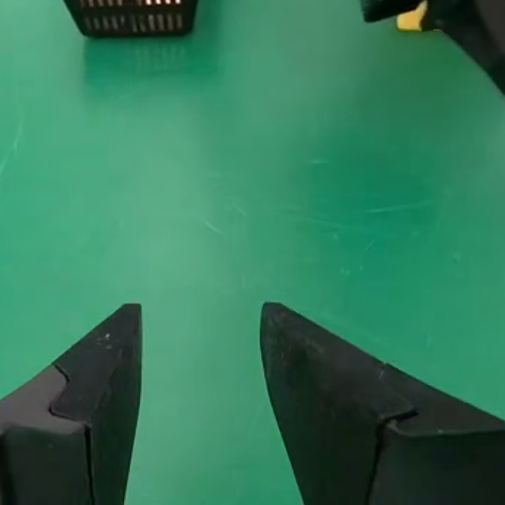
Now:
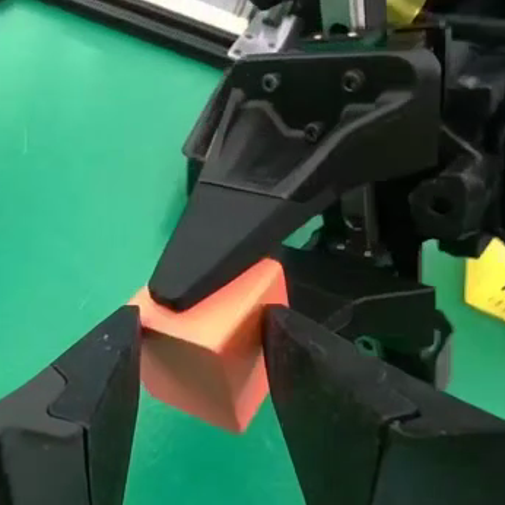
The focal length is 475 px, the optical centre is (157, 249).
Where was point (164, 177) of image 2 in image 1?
[58, 31]
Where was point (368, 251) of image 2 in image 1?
moved
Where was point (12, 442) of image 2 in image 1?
on the gripper
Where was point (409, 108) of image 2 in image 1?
moved
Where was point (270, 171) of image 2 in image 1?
moved
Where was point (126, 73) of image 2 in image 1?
out of view
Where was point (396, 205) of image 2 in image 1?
out of view
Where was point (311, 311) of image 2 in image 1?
moved
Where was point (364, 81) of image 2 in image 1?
moved
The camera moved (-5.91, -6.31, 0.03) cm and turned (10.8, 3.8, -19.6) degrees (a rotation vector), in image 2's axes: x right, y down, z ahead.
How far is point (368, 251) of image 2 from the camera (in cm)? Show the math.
Same point in image 1: it moved, so can't triangulate
Depth by eye ~ 15.1 cm
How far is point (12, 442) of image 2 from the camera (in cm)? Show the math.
Same point in image 1: it moves with the camera, so can't triangulate
Depth by eye ~ 3.6 cm
